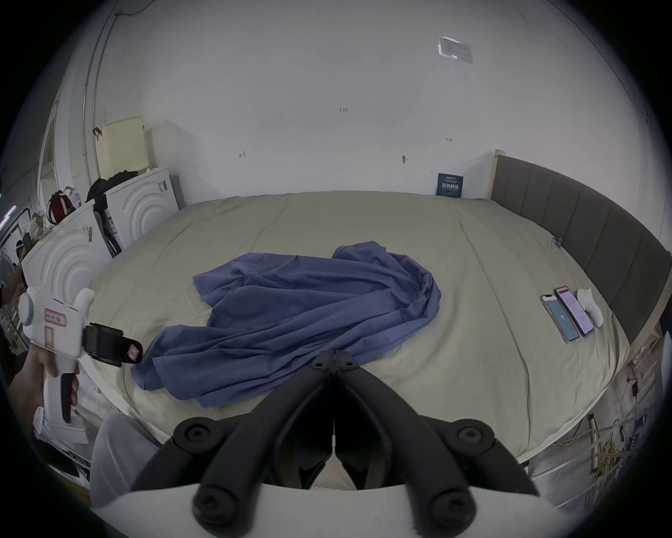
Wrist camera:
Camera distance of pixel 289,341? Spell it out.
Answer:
Two hundred seventy-nine millimetres
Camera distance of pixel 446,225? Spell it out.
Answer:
Five hundred ninety-nine millimetres
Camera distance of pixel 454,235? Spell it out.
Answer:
Five hundred forty-two millimetres
